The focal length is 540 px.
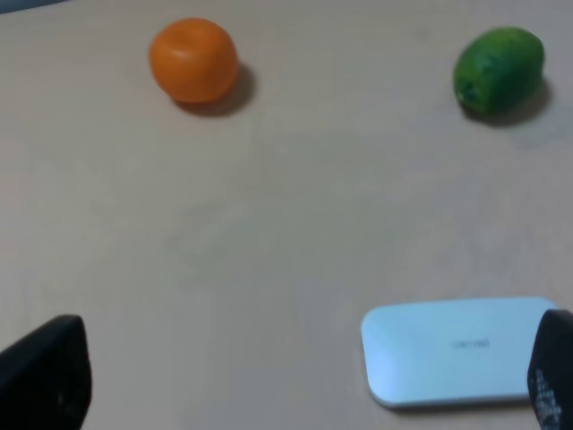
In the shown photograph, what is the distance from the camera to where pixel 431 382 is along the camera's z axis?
275 mm

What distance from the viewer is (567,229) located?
0.332 meters

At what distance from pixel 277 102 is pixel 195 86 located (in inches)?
2.69

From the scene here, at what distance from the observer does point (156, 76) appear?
407 millimetres

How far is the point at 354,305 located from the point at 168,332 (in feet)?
0.354

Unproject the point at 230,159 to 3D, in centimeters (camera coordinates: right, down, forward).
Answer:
(-4.0, -3.8, 39.7)

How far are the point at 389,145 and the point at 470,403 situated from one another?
0.184m

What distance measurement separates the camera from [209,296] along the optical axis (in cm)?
32.7

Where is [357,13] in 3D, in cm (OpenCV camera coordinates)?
(6.5, -17.9, 49.6)

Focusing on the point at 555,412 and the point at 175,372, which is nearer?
the point at 555,412

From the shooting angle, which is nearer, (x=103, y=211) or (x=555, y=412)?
(x=555, y=412)

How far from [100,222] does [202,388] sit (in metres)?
0.143

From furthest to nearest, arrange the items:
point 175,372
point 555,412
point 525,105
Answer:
point 525,105, point 175,372, point 555,412

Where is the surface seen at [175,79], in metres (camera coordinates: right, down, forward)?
(-0.079, -0.096, 0.394)

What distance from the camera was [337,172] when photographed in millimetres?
378

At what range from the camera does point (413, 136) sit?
39.2 centimetres

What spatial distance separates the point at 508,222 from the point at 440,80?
0.461ft

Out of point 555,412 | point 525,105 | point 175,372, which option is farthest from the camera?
point 525,105

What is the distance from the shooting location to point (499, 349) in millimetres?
282

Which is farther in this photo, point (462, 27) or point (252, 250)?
point (462, 27)

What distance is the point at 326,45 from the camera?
0.472m

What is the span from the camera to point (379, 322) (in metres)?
0.299

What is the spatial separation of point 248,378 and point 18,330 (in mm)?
143
